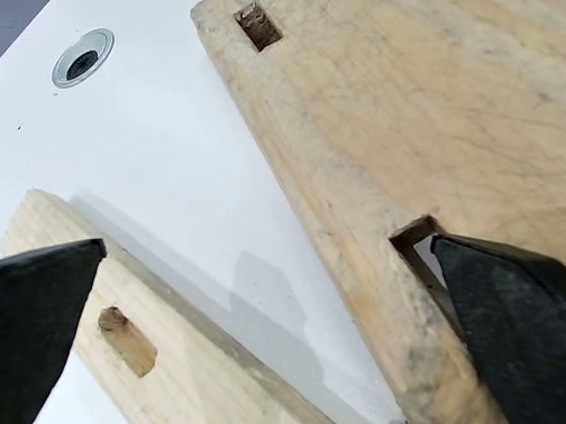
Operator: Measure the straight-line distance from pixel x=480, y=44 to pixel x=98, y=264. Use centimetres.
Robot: 14.3cm
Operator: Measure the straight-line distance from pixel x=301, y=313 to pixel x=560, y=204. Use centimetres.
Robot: 8.7cm
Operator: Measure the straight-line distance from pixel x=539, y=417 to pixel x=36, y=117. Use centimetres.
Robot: 32.5cm
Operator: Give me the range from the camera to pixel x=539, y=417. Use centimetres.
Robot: 5.8cm
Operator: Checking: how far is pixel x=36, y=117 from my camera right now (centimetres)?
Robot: 26.3cm
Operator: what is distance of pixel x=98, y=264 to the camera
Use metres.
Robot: 0.095m
